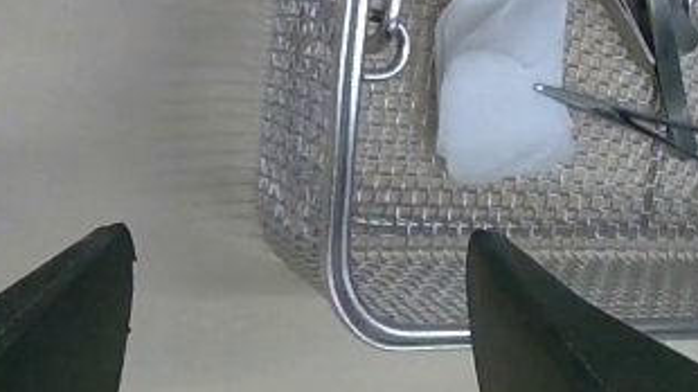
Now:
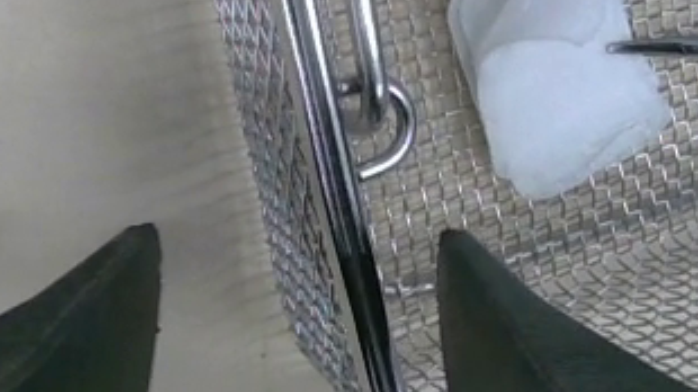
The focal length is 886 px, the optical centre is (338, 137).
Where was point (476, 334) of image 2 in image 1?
on the gripper
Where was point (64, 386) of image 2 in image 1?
on the gripper
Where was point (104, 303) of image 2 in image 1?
on the gripper
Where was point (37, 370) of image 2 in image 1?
on the gripper
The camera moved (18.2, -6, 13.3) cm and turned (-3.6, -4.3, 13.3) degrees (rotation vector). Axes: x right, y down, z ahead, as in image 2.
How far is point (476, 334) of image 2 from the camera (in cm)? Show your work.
Same point in image 1: it moves with the camera, so can't triangulate
Depth by eye ≈ 11.1 cm
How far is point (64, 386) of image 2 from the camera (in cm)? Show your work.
Same point in image 1: it moves with the camera, so can't triangulate
Depth by eye ≈ 9.8 cm
